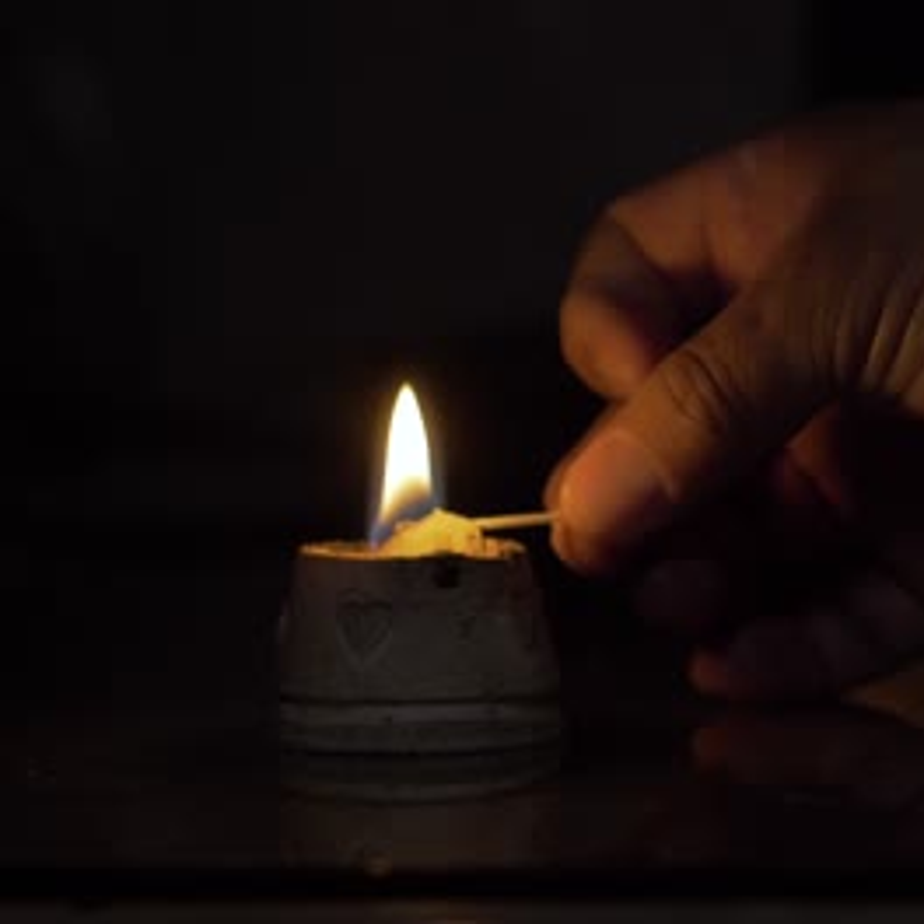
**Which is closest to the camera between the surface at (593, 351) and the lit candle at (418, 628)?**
Comparing the surface at (593, 351) with the lit candle at (418, 628), the nearer to the camera is the lit candle at (418, 628).

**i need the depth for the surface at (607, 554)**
The distance between the lens and the surface at (607, 554) is 91.2 cm.

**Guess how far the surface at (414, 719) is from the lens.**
The surface at (414, 719) lies at roughly 80.9 cm from the camera.

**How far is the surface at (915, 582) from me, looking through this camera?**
The surface at (915, 582) appears at a camera distance of 99.0 cm.

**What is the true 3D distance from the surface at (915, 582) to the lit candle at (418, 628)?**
The lit candle at (418, 628) lies at a distance from the surface at (915, 582) of about 20.9 cm.

